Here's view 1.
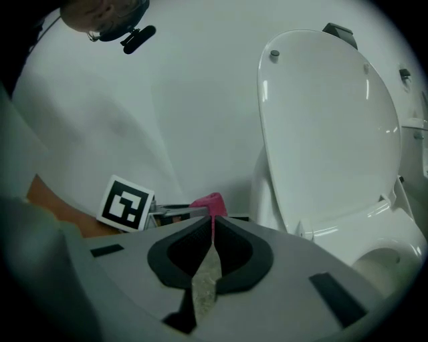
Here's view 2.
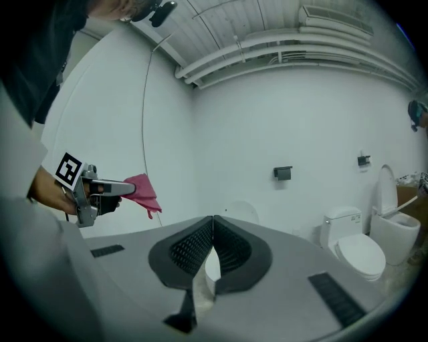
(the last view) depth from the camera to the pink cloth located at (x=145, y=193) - 0.236m
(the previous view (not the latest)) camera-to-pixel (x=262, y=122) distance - 0.126m
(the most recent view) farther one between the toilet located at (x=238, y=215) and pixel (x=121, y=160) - the toilet located at (x=238, y=215)
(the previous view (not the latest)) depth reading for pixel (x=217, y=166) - 0.546m
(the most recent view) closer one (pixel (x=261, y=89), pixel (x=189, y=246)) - pixel (x=189, y=246)
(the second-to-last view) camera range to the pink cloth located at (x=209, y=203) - 0.226m
